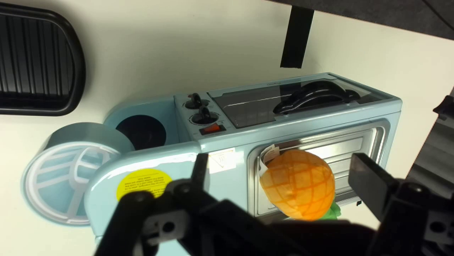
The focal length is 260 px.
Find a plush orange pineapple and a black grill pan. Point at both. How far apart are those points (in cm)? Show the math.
Plush orange pineapple: pixel (298, 185), depth: about 30.3 cm
Black grill pan: pixel (36, 64), depth: about 39.7 cm
Difference across the image: about 40.9 cm
Depth difference = 39.7 - 30.3 = 9.4 cm
Straight-line distance = sqrt(difference across the image^2 + depth difference^2) = sqrt(40.9^2 + 9.4^2) = 42.0 cm
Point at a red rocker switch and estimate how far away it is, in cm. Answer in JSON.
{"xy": [212, 128], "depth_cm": 32.9}
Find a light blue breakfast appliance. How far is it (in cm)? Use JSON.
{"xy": [227, 193], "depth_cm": 34.2}
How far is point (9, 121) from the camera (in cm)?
42.3
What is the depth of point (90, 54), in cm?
41.8
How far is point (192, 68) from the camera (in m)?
0.47
